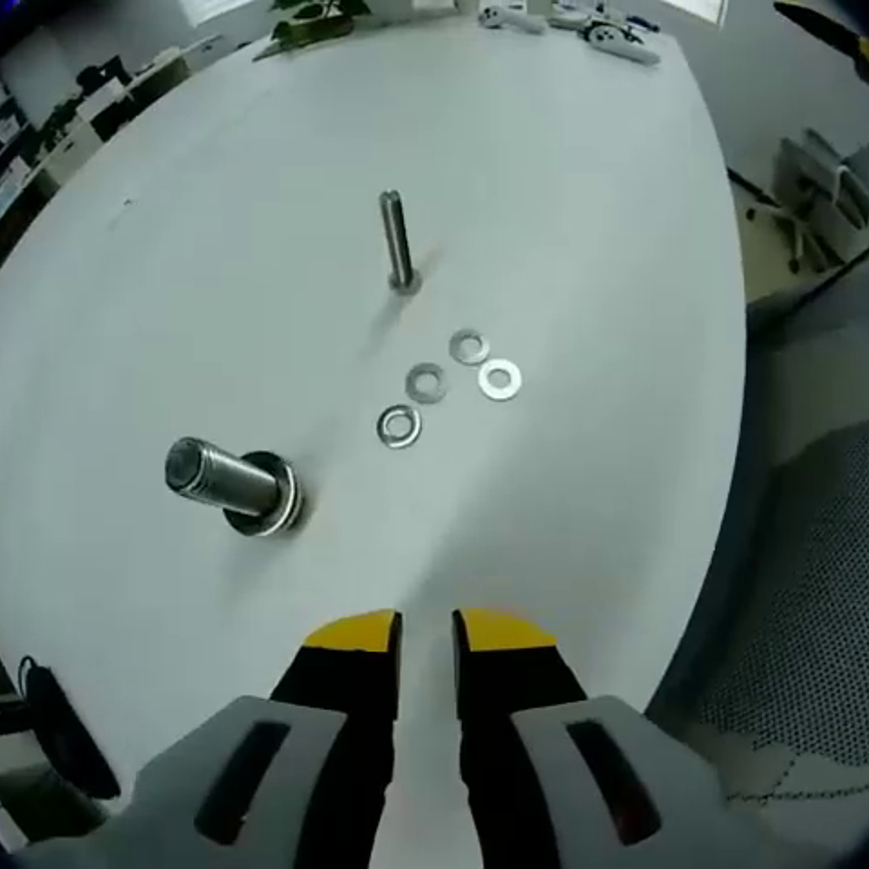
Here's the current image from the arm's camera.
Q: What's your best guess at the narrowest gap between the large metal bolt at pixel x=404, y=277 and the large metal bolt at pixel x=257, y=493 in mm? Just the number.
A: 104
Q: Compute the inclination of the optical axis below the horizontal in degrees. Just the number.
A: 73
